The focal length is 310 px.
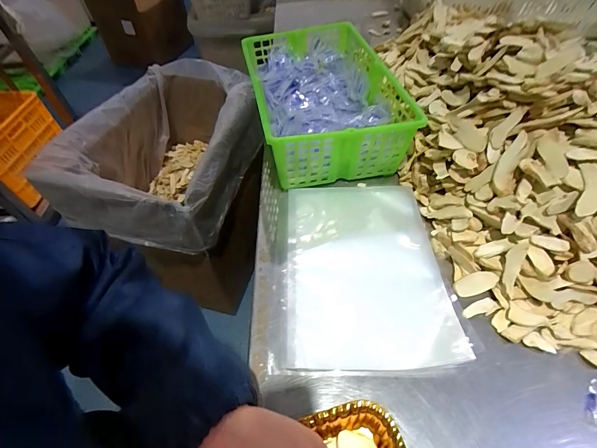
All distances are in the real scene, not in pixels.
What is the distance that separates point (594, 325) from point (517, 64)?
0.317 meters

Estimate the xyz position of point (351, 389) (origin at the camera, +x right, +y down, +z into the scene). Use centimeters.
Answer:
(5.2, 16.4, 31.2)

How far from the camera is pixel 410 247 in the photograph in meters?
0.405

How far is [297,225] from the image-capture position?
1.431ft

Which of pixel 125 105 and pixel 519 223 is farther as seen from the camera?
pixel 125 105

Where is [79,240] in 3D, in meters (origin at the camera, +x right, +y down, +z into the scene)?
(-0.192, 0.015, 0.272)

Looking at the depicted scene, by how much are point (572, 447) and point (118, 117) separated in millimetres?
1172

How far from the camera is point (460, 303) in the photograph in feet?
1.188

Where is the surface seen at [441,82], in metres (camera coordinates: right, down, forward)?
(0.219, -0.218, 0.490)

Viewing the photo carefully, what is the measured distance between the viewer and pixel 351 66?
0.578 m

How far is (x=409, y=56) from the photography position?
552 mm

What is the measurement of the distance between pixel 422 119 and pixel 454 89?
10.7cm

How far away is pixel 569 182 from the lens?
346 mm

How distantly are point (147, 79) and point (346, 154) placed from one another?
99.3 cm

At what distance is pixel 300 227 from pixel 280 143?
0.375 feet

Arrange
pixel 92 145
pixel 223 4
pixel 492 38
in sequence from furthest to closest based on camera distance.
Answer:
1. pixel 223 4
2. pixel 92 145
3. pixel 492 38

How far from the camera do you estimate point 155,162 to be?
119.7 centimetres

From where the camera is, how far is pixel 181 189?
110.7cm

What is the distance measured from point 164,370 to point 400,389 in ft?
0.733

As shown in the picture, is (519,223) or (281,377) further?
(519,223)

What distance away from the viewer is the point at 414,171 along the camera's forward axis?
477 mm

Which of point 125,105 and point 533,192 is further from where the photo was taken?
point 125,105

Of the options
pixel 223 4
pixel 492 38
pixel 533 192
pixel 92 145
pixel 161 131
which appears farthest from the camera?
pixel 223 4
